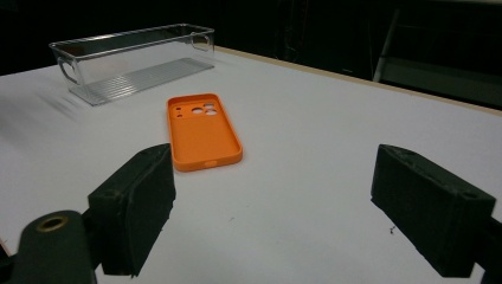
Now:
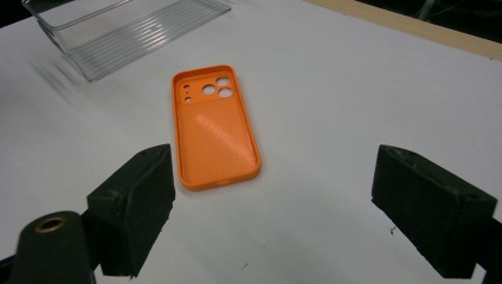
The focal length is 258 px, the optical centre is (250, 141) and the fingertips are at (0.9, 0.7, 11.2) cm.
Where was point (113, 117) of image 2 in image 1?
[112, 128]
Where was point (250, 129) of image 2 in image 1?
[233, 132]
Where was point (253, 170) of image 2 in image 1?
[236, 154]
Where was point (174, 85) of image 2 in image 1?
[169, 106]
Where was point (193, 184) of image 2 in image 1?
[184, 162]
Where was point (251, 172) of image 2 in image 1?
[234, 154]
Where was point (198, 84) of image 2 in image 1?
[188, 107]
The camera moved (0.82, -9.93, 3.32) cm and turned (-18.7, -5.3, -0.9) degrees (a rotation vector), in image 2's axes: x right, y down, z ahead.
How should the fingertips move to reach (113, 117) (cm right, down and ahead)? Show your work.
Match in image 1: (112, 128)
Lens distortion: small
Without the rotation = (112, 128) rotated by (18.7, 5.3, 0.9) degrees = (134, 39)
Shift in y = 39 - 117 = -78 px
Pixels from centre = 39 - 141 = -102 px
Depth = (focal length * move down - pixels from centre * move ahead) / shift = (258 * (-9.93) - (-102) * 3.32) / (-78) = (-2561.94 - (-338.64)) / (-78) = -2223.3 / (-78) = 28.5 cm
Right of the camera: about -15.3 cm
Down from the camera: about -2.6 cm
Offset = (right, down, depth) - fingertips = (-15.3, -2.6, 28.5) - (0.9, 0.7, 11.2) = (-16.2, -3.3, 17.3) cm
If I closed now, would that point be between the fingertips? no
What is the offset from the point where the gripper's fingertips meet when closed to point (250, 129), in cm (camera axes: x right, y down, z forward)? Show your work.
Match in image 1: (233, 132)
Lens distortion: small
Without the rotation = (233, 132) rotated by (18.7, 5.3, 0.9) degrees = (258, 43)
Shift in y = 43 - 129 = -86 px
Pixels from centre = 43 - 141 = -98 px
Depth = (focal length * move down - pixels from centre * move ahead) / shift = (258 * (-9.93) - (-98) * 3.32) / (-86) = (-2561.94 - (-325.36)) / (-86) = -2236.58 / (-86) = 26.0 cm
Right of the camera = (x - centre x) * depth / focal length = (250 - 250) * 26.0 / 258 = 0.0 cm
Down from the camera = (y - centre y) * depth / focal length = (129 - 141) * 26.0 / 258 = -1.2 cm
Offset = (right, down, depth) - fingertips = (0.0, -1.2, 26.0) - (0.9, 0.7, 11.2) = (-0.9, -1.9, 14.8) cm
If I closed now, would that point be between the fingertips? no
